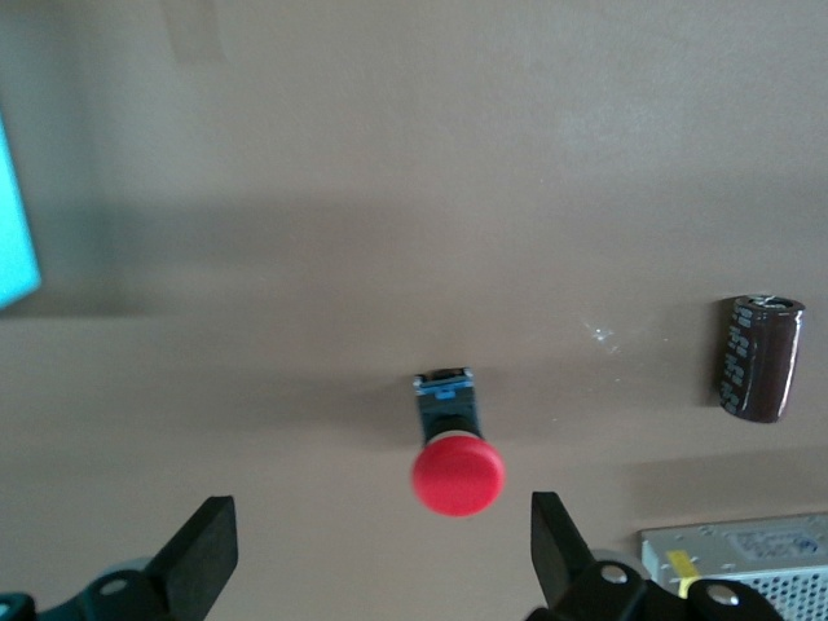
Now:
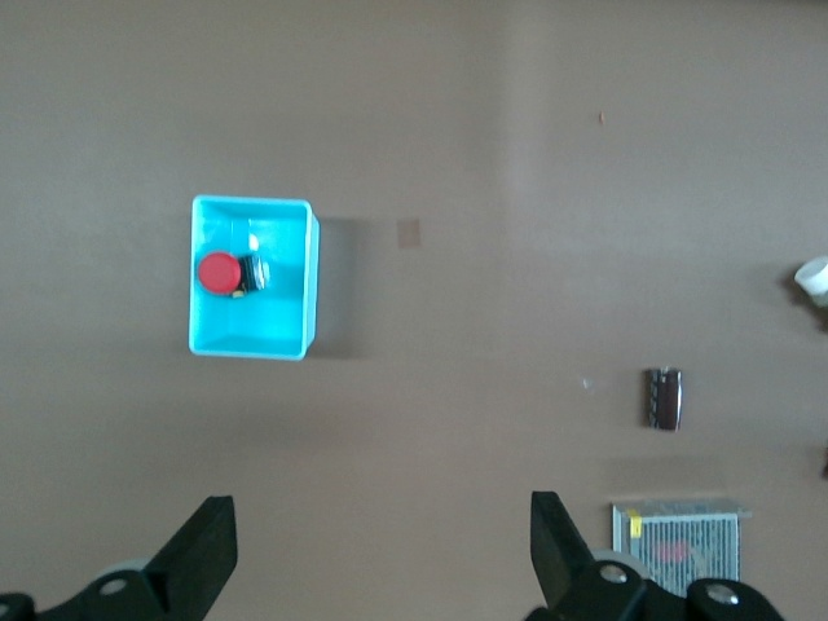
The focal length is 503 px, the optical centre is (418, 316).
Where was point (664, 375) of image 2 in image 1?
[762, 313]
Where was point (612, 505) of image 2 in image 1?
[642, 536]
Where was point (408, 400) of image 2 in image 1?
[253, 386]
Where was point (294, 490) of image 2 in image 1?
[79, 547]
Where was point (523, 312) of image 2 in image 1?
[469, 195]
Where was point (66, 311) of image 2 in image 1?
out of view
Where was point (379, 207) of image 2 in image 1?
out of view
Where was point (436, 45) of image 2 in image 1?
out of view
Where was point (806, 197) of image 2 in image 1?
out of view
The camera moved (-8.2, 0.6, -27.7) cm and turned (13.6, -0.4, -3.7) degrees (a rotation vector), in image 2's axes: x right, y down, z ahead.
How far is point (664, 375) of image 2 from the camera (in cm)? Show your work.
Match in image 1: (762, 313)
Lens distortion: small
Without the rotation = (762, 313) rotated by (-13.6, 0.4, 3.7) degrees = (774, 458)
Parallax in x = 774 - 664 = 110 px
Pixels from centre = 774 - 418 = 356 px
Depth = (focal length × move right - pixels from centre × move ahead) / parallax = (503 × (-8.2) - 356 × (-27.7)) / 110 = (-4124.6 - (-9861.2)) / 110 = 5736.6 / 110 = 52.2 cm
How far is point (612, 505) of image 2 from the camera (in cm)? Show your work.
Match in image 1: (642, 536)
Lens distortion: small
Without the rotation = (642, 536) rotated by (-13.6, 0.4, 3.7) degrees = (660, 717)
Parallax in y = 717 - 505 = 212 px
Pixels from centre = 717 - 316 = 401 px
Depth = (focal length × move down - pixels from centre × move ahead) / parallax = (503 × 0.6 - 401 × (-27.7)) / 212 = (301.8 - (-11107.7)) / 212 = 11409.5 / 212 = 53.8 cm
